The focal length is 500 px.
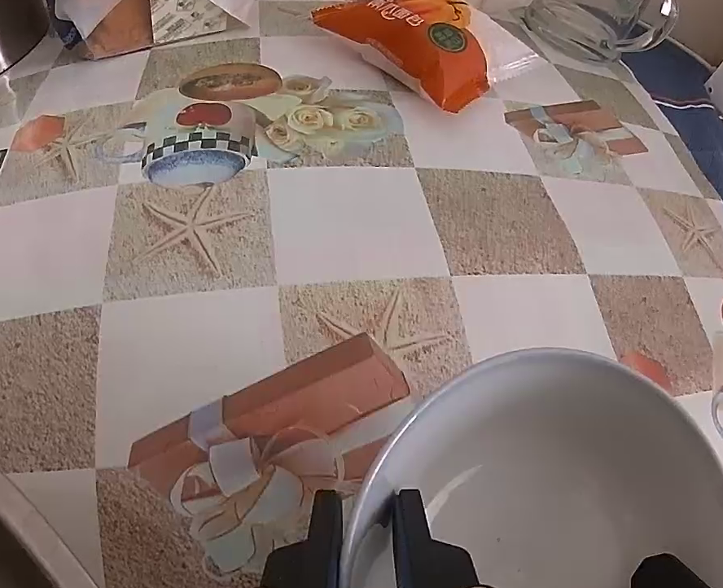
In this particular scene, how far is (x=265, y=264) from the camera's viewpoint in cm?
18.4

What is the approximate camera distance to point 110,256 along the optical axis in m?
0.178

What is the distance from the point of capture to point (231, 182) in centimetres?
20.5

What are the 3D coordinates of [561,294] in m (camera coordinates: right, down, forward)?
(0.083, -0.002, 0.198)

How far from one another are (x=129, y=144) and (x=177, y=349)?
11.4 cm

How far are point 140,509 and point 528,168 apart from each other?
0.227 metres

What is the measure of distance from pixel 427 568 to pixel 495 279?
0.441 ft

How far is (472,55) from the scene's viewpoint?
0.781 feet

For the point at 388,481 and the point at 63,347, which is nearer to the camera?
the point at 388,481

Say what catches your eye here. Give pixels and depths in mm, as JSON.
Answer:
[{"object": "pale grey-white bowl", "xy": [557, 453], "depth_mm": 132}]

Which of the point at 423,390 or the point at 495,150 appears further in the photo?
the point at 495,150

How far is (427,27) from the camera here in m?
0.233

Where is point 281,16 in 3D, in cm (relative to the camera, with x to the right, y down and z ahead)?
(-5.1, -18.5, 29.1)

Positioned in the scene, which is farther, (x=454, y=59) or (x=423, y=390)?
(x=454, y=59)

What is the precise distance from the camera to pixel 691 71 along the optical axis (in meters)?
0.365

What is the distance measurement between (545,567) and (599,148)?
234mm

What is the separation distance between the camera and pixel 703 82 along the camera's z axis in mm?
362

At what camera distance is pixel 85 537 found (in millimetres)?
123
